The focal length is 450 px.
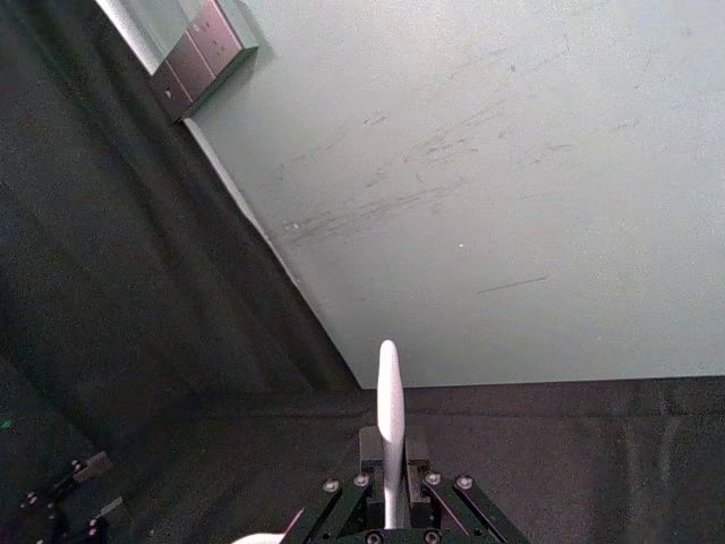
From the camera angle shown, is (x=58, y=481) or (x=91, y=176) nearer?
(x=58, y=481)

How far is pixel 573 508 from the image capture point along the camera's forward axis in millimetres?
295

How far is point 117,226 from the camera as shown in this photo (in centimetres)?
86.9

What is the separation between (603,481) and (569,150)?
0.430 meters

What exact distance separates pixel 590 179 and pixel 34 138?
92.6 centimetres

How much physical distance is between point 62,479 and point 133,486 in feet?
0.790

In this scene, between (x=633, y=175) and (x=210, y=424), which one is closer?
(x=633, y=175)

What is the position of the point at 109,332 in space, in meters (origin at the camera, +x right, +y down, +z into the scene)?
(-0.493, 0.117, 0.865)

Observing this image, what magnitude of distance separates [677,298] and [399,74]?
1.649ft

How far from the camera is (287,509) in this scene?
437 millimetres

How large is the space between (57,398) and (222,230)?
1.423 ft

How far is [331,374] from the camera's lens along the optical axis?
1.028 metres

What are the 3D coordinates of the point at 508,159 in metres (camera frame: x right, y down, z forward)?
(0.207, -0.161, 0.630)

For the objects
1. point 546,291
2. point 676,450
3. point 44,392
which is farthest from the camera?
point 44,392

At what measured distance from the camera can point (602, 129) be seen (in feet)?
1.811

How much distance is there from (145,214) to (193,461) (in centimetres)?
50.6

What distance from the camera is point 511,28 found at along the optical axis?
1.788 feet

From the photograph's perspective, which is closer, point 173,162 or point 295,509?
point 295,509

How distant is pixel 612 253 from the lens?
62.4cm

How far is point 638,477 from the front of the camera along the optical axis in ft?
0.944

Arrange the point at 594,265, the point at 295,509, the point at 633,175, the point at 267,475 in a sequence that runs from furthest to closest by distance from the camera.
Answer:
the point at 594,265 → the point at 633,175 → the point at 267,475 → the point at 295,509

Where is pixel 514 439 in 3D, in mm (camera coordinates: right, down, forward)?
(125, 136, 364)

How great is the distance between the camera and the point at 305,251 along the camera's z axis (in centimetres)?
94.7
